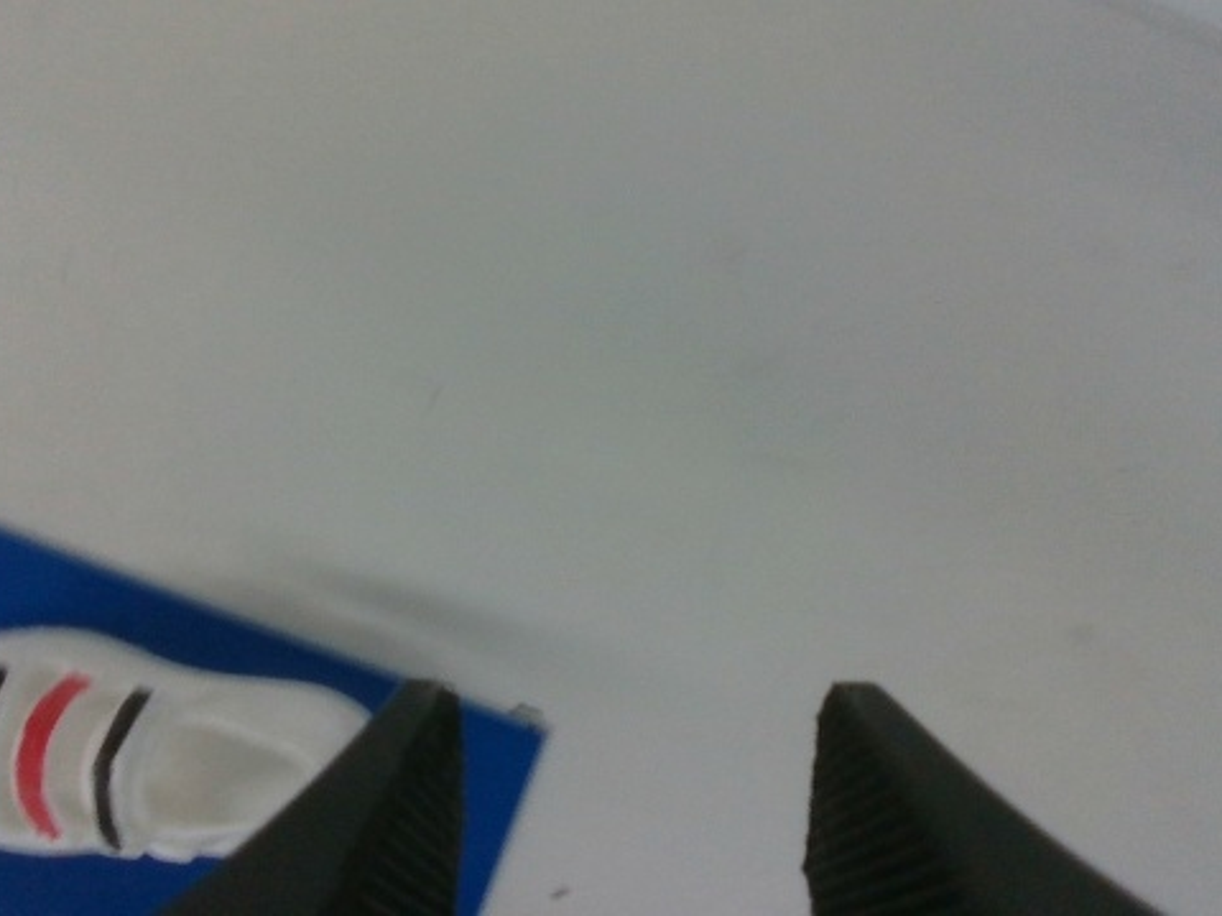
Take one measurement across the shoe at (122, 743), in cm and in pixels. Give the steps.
Actual size ≈ 5.3 cm
Opposite edges: (98, 850), (144, 652)
Size in pixels = √((144 − 98)² + (850 − 652)²) = 203 px
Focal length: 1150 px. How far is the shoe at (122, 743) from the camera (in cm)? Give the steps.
Depth = focal length × actual size ÷ size in pixels = 1150 × 5.3 ÷ 203 = 30.0 cm
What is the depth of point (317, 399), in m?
0.35
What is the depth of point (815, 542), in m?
0.36
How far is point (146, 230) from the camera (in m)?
0.35
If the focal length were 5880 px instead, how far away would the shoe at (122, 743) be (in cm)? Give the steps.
Depth = focal length × actual size ÷ size in pixels = 5880 × 5.3 ÷ 203 = 153.5 cm
